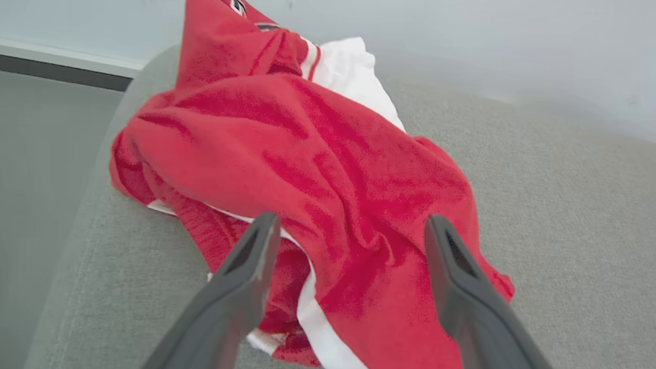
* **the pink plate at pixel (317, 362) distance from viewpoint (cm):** Not visible
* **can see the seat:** Yes
